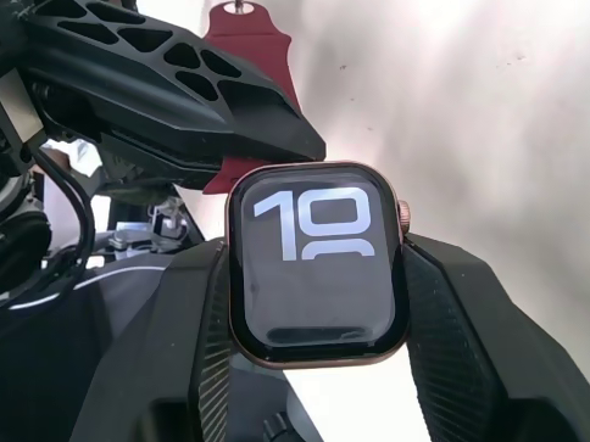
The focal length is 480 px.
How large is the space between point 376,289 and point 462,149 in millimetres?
53

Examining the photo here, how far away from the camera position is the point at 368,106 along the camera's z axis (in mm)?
154

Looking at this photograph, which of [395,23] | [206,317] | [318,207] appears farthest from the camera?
[395,23]

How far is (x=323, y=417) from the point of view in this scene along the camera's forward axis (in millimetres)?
178

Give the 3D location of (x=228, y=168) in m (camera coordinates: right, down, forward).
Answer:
(-0.015, -0.012, 0.110)

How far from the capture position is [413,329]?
0.300 feet

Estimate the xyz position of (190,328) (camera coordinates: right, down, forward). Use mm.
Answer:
(-15, 15, 67)

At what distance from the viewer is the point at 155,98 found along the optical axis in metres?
0.101

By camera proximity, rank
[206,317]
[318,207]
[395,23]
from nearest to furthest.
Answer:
[206,317]
[318,207]
[395,23]

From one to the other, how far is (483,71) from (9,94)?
11.8cm

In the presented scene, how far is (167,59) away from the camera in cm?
10.6

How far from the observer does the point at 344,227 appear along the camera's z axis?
9.8 cm

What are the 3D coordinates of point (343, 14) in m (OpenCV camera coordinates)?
(0.016, -0.071, 0.162)

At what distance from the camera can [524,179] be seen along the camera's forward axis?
113mm

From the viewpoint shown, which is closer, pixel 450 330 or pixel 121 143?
pixel 450 330

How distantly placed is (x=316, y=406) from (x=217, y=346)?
119 mm

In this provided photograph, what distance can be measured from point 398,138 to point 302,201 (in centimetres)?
5.8

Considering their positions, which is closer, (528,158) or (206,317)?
(206,317)

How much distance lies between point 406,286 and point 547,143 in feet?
0.156

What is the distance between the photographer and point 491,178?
12.0cm

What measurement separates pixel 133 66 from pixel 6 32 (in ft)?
0.109

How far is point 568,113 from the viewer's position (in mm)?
104

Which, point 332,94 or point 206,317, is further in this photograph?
point 332,94
